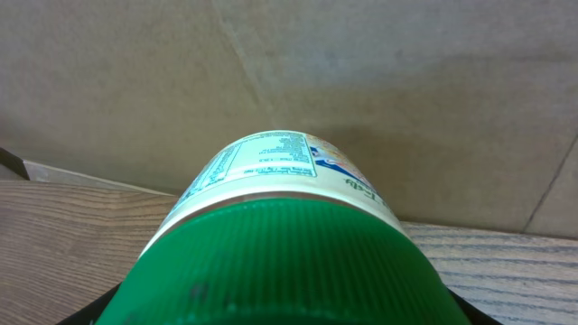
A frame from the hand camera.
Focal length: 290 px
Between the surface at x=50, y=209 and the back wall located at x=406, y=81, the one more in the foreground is the back wall located at x=406, y=81.
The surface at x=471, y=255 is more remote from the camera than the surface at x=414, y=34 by 0.07 m.
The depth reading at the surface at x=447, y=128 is 0.14 m.
